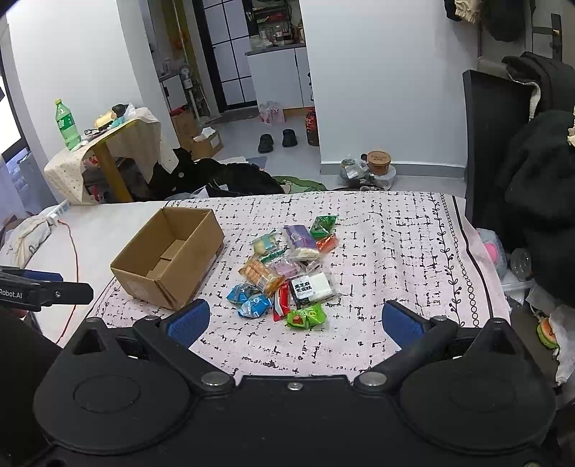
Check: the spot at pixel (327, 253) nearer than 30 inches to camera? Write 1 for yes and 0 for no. 1
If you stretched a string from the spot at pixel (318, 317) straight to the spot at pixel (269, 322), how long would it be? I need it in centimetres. approx 8.6 centimetres
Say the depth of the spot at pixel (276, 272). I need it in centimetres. The spot at pixel (276, 272) sits about 47.9 centimetres away.
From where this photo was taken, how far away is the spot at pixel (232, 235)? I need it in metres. Depth: 0.615 metres.
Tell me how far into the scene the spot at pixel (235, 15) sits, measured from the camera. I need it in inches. Looks like 88.9 inches.
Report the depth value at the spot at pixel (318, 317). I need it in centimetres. 39.1 centimetres.
